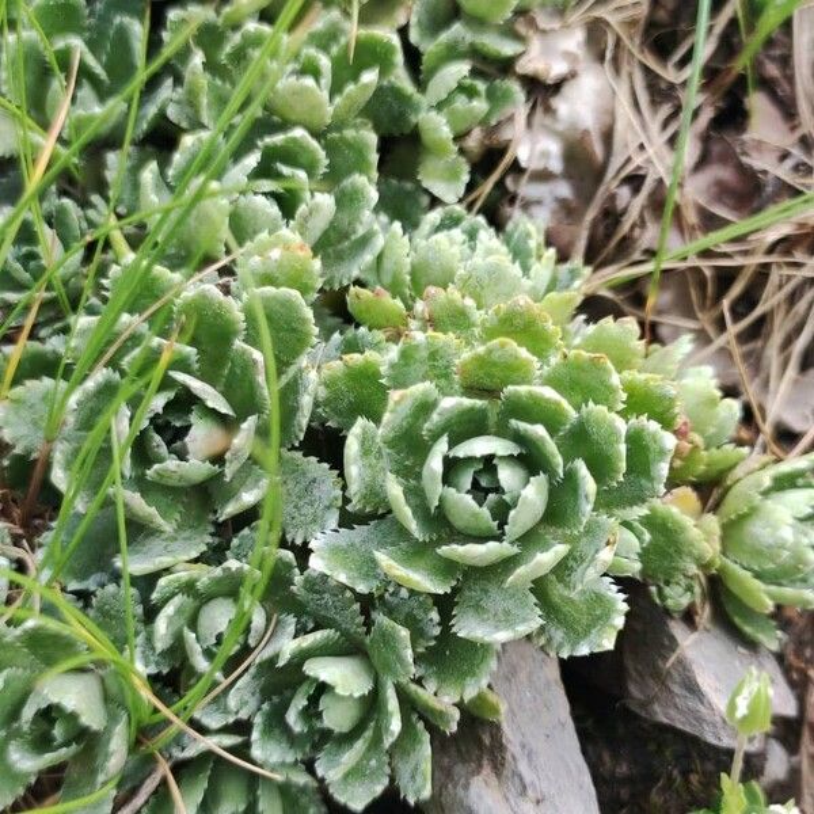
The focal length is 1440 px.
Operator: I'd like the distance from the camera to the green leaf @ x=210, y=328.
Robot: Approximately 19.0 centimetres.
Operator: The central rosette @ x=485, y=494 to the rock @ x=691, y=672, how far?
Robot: Approximately 4.5 centimetres.
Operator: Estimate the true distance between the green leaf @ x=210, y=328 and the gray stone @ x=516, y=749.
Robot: Approximately 7.0 centimetres.
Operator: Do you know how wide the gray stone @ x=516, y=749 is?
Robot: Approximately 2.3 centimetres.
